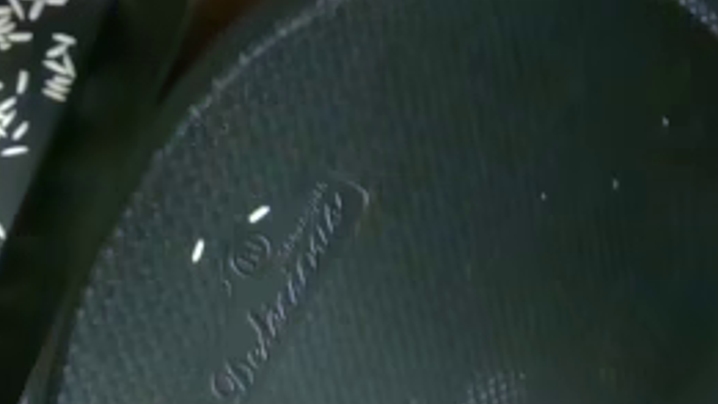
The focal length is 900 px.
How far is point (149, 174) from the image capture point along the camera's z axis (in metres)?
0.26

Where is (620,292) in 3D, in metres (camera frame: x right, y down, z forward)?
(0.099, 0.036, 0.364)

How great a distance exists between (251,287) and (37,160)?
3.13 inches

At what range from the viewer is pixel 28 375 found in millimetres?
233

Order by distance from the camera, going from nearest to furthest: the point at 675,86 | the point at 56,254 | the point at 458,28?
the point at 56,254
the point at 458,28
the point at 675,86

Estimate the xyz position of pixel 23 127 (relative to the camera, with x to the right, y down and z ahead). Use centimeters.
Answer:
(-9.1, -2.0, 23.4)

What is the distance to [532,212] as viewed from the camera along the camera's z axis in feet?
1.09

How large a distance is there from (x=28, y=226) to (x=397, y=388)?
14.5 centimetres

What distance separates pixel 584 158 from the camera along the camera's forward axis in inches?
13.38

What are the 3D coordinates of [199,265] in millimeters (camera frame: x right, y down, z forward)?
(-49, 19, 269)

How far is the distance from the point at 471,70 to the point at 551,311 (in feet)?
0.33

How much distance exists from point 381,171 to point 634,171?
11.0 centimetres

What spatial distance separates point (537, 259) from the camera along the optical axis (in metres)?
0.34

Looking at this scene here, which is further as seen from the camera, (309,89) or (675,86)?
(675,86)

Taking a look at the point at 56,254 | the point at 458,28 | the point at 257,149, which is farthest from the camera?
the point at 458,28

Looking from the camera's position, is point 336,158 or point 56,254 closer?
point 56,254

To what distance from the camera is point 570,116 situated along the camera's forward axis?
333mm

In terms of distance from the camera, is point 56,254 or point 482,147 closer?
point 56,254

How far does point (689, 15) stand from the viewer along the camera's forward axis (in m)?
0.35

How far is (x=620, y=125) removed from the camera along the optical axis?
0.34m

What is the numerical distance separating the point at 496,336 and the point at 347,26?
5.10 inches

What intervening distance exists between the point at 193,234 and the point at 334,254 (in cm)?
5.0

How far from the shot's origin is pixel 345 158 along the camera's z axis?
0.29 meters
